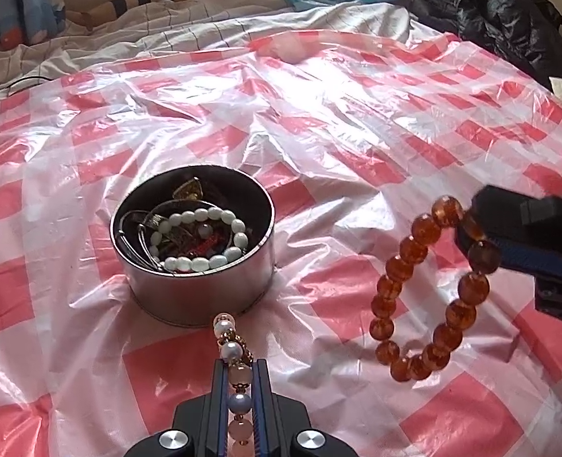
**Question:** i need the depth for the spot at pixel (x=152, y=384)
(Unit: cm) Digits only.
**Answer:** 16.0

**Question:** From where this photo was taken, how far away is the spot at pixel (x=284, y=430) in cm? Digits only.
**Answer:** 8.0

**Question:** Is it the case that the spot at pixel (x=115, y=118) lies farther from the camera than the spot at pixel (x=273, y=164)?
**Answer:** yes

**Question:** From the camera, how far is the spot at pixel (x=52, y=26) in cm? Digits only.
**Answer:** 64.1

